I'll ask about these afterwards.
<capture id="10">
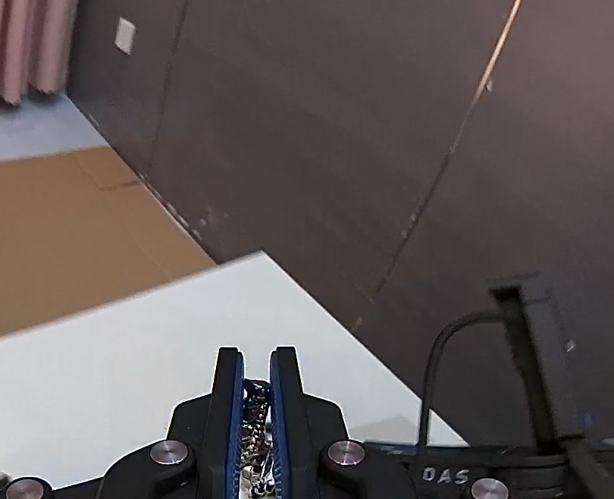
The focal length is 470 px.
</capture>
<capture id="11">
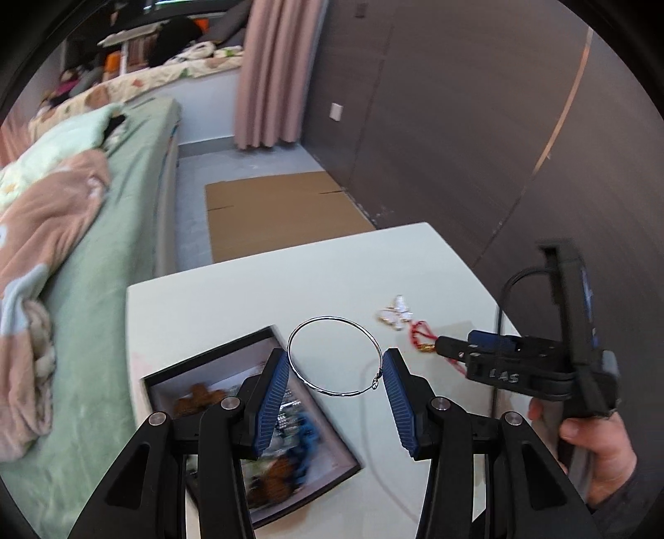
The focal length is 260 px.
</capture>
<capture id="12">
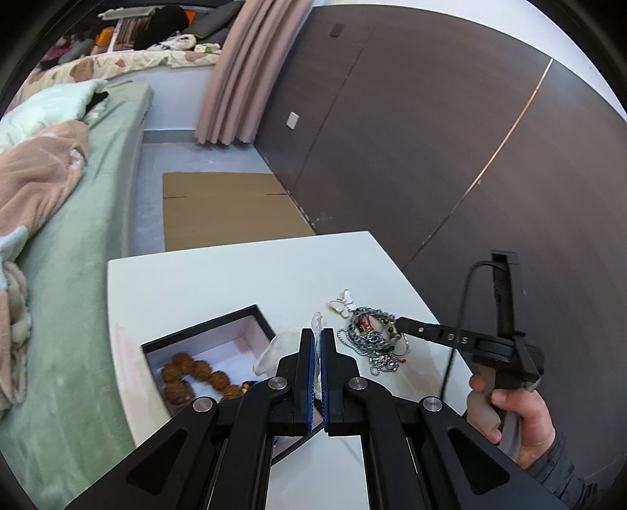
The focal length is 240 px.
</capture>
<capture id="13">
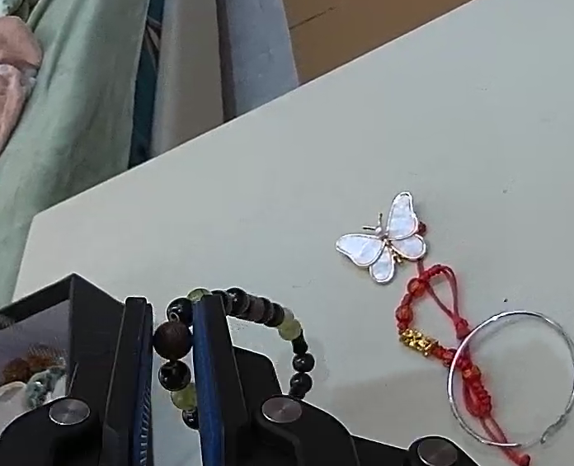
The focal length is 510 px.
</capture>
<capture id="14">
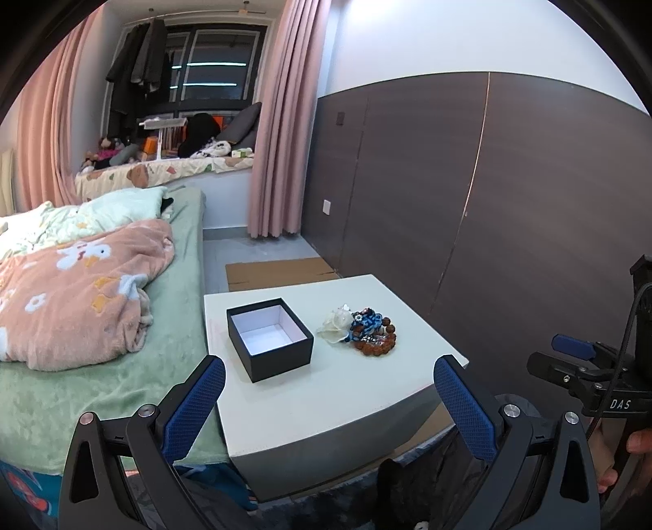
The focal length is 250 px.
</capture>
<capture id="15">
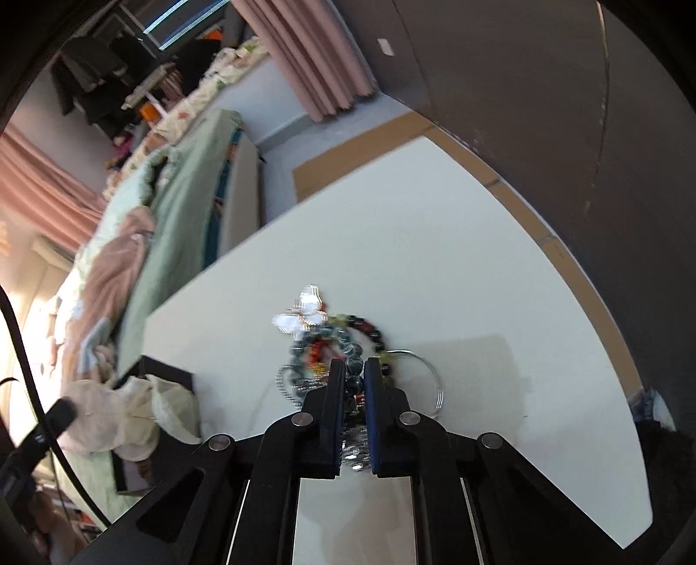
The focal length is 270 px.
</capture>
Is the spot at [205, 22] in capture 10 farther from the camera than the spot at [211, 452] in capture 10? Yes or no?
yes

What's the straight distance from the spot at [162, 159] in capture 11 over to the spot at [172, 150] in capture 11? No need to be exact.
Straight line: 14 in.

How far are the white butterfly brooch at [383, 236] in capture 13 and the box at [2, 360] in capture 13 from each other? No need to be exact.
Just about 9 in.

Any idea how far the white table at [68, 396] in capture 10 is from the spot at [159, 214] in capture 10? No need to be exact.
It comes to 38 in.

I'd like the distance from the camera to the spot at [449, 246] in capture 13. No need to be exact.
Its depth is about 8 in.

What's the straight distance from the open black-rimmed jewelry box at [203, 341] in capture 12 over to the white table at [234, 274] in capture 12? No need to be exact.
About 4 in, straight-line.

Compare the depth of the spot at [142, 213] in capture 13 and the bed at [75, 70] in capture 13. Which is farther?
My answer is the bed at [75, 70] in capture 13.

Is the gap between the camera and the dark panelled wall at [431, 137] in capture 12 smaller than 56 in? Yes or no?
yes

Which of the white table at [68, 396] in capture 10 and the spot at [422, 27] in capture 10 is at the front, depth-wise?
The white table at [68, 396] in capture 10 is closer to the camera.

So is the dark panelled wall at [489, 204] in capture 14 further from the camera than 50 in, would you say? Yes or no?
no

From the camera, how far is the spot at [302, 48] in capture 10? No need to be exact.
Roughly 32 in from the viewpoint.

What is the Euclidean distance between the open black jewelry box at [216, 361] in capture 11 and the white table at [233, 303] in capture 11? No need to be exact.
Around 4 in, point to point.

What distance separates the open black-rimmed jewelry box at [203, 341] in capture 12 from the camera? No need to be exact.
7 in, roughly.

